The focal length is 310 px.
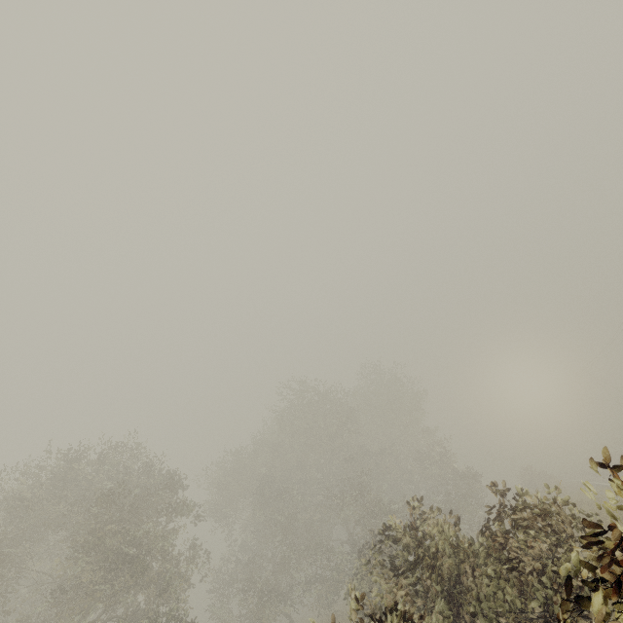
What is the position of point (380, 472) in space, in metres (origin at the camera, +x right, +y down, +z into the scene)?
(5.96, 14.00, 27.06)

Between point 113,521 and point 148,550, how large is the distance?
2328 mm

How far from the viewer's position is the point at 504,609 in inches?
214

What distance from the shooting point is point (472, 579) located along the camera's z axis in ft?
19.4

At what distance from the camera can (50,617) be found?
13.5 meters

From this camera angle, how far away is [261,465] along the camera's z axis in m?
29.1

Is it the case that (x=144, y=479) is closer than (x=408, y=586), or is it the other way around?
(x=408, y=586)

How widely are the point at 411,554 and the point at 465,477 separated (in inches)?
980

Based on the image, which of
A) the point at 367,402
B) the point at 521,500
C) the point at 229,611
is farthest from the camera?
the point at 367,402

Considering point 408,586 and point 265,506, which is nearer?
point 408,586

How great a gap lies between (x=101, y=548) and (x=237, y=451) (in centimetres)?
1733

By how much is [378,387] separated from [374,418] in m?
4.25

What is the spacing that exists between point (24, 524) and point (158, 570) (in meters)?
5.36

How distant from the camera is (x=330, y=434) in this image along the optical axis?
25.6 m

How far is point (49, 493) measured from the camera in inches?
544

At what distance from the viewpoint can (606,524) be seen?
13.3 meters

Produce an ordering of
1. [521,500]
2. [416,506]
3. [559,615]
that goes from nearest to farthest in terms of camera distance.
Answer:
[559,615] → [521,500] → [416,506]

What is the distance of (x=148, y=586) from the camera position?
12.6 m

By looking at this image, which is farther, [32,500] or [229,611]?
[229,611]

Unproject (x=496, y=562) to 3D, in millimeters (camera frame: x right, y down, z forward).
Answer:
(3683, 4979, 6188)
